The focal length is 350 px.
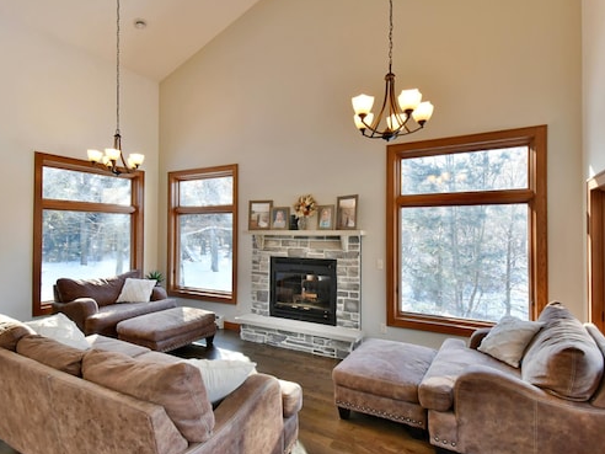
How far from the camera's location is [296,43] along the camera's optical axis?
16.2ft

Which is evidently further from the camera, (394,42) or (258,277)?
(258,277)

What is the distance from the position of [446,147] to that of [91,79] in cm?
513

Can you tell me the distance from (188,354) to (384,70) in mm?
4205

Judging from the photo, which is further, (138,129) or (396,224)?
(138,129)

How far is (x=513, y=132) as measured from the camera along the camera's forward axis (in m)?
3.65

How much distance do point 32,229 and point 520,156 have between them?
599 cm

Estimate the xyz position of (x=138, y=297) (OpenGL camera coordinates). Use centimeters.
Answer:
(-236, -101, -511)

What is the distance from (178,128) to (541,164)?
5.27m

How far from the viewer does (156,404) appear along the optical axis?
1.50 m

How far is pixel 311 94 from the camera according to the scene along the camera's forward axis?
4.80m

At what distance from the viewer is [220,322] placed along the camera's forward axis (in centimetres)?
553

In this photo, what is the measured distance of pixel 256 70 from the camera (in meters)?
5.28

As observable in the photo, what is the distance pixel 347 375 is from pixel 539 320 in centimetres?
170

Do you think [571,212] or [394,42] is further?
[394,42]

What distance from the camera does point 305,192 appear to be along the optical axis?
4.85 meters

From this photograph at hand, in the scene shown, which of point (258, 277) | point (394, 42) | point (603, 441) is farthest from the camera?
point (258, 277)

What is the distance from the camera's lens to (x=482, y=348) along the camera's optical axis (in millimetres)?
3066

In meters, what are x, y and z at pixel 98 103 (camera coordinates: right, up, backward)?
(-3.09, 1.87, -5.41)

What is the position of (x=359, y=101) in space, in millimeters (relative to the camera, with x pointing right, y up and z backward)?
(454, 993, -2814)

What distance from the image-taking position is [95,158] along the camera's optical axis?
408cm

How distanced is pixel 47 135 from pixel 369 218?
14.6 ft

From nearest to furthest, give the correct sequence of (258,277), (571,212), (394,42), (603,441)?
(603,441)
(571,212)
(394,42)
(258,277)
